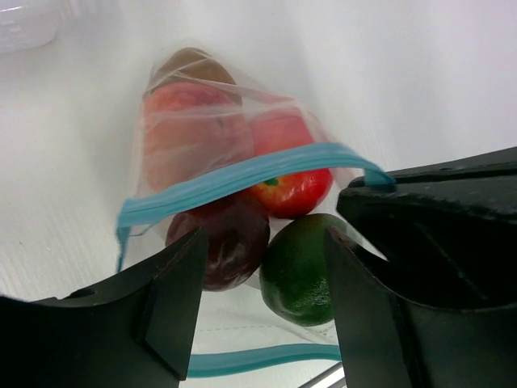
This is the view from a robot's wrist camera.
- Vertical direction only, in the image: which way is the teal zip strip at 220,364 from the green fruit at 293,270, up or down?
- Down
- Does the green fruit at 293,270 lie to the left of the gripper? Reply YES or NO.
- NO
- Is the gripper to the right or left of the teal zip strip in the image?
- Right
